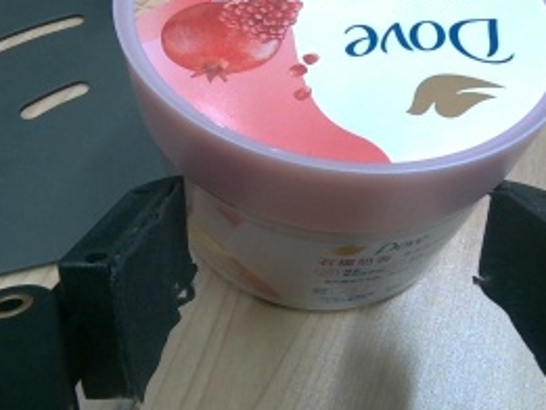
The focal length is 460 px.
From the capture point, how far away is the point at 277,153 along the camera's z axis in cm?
6.8

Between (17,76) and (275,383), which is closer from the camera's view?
(275,383)

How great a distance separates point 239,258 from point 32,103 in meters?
0.115

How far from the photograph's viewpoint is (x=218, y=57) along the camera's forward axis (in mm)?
77

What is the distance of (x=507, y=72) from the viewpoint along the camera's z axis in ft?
0.241

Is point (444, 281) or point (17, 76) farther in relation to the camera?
point (17, 76)

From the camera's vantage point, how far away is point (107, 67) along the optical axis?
7.09 inches

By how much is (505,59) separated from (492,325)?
0.083 meters

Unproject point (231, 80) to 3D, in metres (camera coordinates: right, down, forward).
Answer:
(-0.007, -0.021, 0.075)

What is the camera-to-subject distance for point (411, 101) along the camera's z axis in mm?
71

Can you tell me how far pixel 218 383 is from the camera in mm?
121

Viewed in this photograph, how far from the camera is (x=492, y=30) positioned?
8.7cm

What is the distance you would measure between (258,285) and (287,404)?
3.1 cm

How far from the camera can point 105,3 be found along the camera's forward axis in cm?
20.0

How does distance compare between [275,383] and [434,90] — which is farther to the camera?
[275,383]

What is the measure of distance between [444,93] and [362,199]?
0.023m

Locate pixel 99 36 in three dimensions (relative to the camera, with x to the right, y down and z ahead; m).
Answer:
(-0.072, -0.070, 0.190)

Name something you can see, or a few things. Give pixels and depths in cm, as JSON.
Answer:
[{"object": "tub", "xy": [344, 70], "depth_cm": 7.5}]
